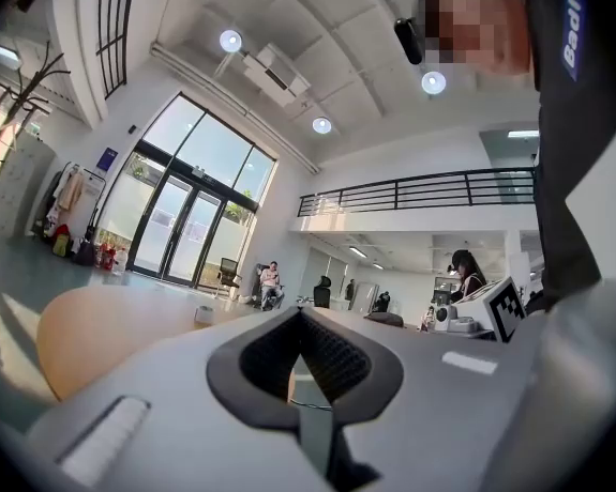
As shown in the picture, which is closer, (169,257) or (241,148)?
(169,257)

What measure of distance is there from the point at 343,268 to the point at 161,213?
21.397 ft

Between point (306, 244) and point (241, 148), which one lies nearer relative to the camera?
point (241, 148)

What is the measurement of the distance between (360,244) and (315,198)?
2.022 m

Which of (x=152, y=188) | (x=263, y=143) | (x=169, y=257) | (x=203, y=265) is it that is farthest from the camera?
(x=263, y=143)

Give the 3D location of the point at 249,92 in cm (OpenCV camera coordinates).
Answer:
(-166.8, -443.1, 330.9)

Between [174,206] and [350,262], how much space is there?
636.7cm

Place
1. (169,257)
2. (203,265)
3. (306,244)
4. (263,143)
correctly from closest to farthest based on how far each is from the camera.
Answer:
(169,257) < (203,265) < (263,143) < (306,244)

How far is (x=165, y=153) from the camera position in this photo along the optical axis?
2.539m

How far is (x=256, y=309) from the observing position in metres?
3.766

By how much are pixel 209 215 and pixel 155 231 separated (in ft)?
4.380

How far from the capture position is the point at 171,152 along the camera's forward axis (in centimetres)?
264.1

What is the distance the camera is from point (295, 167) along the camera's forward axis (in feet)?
16.798

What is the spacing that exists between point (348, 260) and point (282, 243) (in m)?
3.113

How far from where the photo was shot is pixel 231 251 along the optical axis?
4.134 m

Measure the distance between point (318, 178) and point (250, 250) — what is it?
331.9 centimetres

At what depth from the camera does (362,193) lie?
3.934m

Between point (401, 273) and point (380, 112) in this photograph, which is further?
point (401, 273)

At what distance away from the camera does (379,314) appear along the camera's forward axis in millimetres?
1802

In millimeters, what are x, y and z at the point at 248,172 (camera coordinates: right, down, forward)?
(-1751, -2139, 4243)

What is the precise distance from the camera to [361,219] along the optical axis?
369.0 cm

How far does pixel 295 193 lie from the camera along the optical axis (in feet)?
17.068

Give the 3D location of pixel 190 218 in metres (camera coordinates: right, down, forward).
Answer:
(-2.819, -0.615, 3.283)
